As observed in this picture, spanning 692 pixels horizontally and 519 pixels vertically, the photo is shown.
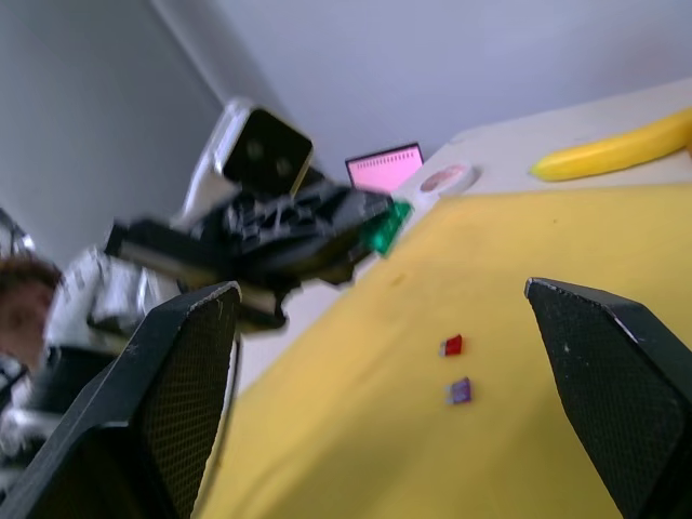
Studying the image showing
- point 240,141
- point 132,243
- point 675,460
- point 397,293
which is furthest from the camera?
point 397,293

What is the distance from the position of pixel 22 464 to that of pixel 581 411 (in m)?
0.28

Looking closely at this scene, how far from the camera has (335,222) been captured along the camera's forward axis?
144 mm

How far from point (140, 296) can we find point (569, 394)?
0.711 feet

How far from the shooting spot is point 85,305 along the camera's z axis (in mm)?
254

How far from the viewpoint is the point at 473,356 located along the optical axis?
1.058ft

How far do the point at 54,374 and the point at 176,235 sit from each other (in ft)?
0.51

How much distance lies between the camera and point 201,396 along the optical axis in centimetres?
7.6

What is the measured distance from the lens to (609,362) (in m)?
0.07

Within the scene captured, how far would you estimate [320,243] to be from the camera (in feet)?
0.47

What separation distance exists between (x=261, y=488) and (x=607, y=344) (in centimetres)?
32.3

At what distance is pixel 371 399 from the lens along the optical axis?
1.128 ft

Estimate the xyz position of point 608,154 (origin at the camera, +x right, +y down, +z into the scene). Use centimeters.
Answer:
(29.9, -11.6, 47.9)

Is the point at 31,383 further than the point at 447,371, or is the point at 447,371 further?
the point at 447,371

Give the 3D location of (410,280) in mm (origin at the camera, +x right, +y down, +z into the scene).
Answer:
(72, 27, 473)

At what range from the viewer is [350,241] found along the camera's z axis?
147mm

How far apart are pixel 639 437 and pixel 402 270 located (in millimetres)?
439

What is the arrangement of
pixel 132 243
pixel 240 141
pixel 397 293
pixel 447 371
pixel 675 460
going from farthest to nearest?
pixel 397 293 → pixel 447 371 → pixel 240 141 → pixel 132 243 → pixel 675 460

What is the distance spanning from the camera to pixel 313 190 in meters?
0.16

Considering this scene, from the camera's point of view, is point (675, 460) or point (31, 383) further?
point (31, 383)

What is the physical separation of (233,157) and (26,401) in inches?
7.44

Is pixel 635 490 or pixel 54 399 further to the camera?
pixel 54 399

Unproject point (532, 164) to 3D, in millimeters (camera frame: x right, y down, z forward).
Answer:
(263, -129, 594)
